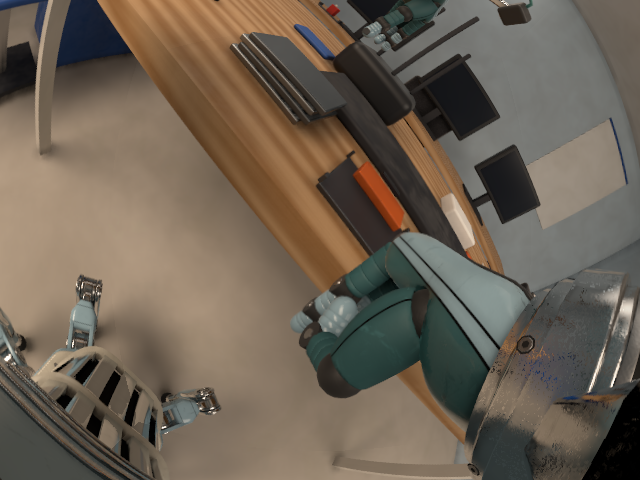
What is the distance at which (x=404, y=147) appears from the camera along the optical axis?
68.0cm

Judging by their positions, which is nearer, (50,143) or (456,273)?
(456,273)

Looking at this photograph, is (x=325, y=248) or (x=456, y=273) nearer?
(x=456, y=273)

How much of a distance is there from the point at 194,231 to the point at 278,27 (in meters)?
0.77

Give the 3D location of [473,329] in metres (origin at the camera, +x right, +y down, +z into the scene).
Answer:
(0.037, 0.021, 0.054)

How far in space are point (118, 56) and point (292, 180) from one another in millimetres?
1526

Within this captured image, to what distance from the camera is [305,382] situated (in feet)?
3.38

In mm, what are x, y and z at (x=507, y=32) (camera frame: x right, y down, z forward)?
(1553, -1719, 1358)

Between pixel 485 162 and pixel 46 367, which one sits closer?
pixel 46 367

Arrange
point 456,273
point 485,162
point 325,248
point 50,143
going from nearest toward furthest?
point 456,273 → point 325,248 → point 50,143 → point 485,162

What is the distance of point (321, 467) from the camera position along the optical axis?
866mm

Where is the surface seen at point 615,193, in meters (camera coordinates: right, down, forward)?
(2.985, -0.470, 1.488)

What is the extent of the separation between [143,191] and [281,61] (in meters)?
0.84

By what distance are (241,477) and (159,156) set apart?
1.28 meters

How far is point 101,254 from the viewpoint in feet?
2.17

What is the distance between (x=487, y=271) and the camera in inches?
2.86

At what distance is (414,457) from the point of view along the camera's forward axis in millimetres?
1277

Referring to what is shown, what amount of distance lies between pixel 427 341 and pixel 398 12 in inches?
11.83

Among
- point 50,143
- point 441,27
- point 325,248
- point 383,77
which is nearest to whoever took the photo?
point 325,248

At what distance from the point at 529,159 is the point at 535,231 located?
2.514ft

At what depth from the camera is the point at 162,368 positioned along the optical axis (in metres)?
0.67

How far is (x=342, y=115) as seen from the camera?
0.41 metres

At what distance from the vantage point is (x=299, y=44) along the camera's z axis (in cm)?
47.8
